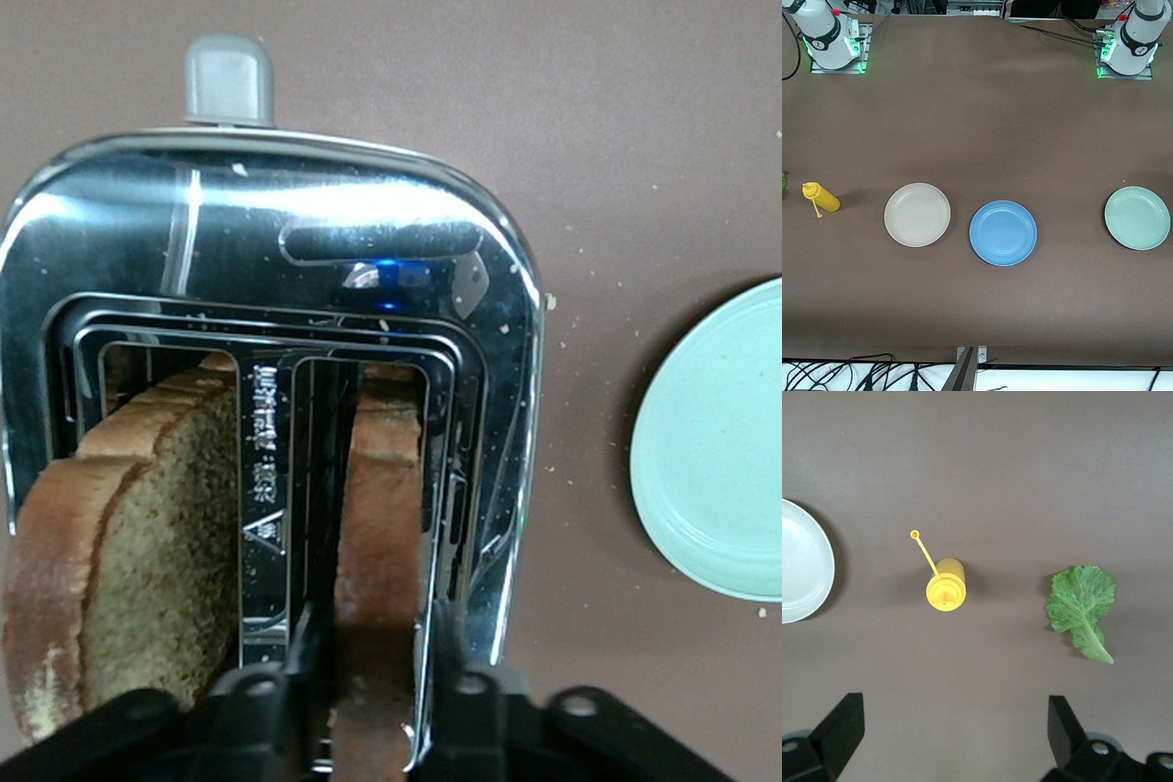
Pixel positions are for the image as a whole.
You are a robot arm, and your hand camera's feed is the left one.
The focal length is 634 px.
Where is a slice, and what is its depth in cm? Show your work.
Pixel: (381, 489)
Opposite edges: (338, 574), (419, 575)
Span in pixels = √((419 - 338)² + (575 - 574)²) = 81 px
Real span ≈ 1.8 cm
Distance = focal length × real span / span in pixels = 634 × 1.8 / 81 = 14.1 cm
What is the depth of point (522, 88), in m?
0.318
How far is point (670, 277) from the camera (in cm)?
34.5
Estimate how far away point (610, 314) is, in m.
0.351
